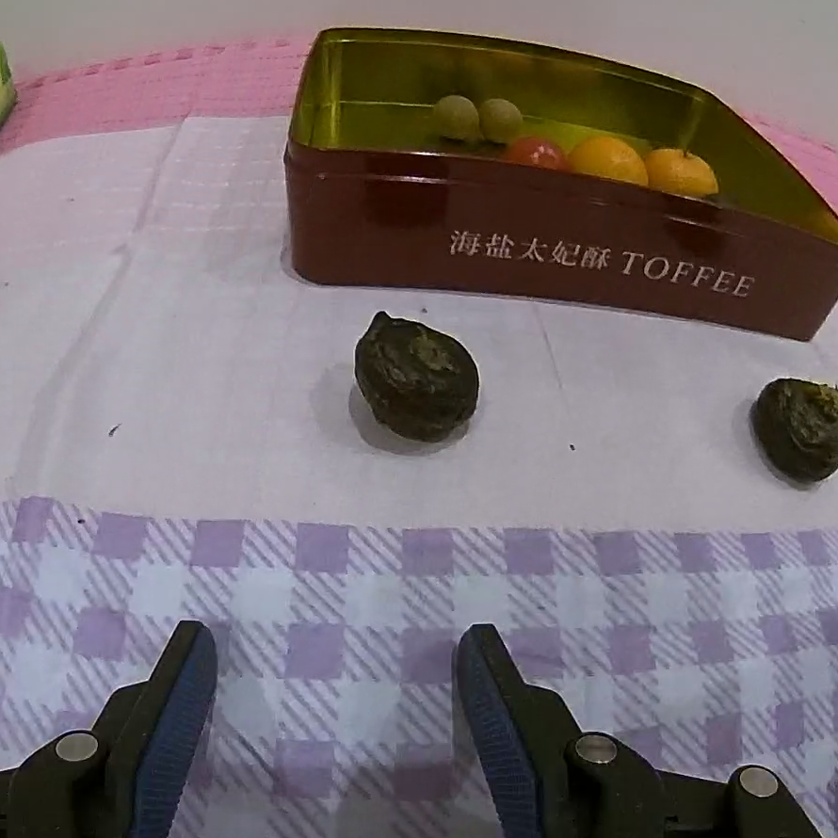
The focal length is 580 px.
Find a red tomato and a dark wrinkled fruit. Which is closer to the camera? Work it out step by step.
Red tomato: pixel (531, 150), depth ≈ 20.0 cm
Dark wrinkled fruit: pixel (416, 375), depth ≈ 13.7 cm
Depths: 13.7 < 20.0
Closer: dark wrinkled fruit
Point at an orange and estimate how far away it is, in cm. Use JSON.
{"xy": [604, 154], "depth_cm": 19.8}
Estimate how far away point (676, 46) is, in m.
0.303
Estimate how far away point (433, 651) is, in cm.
12.3
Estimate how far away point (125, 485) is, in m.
0.144
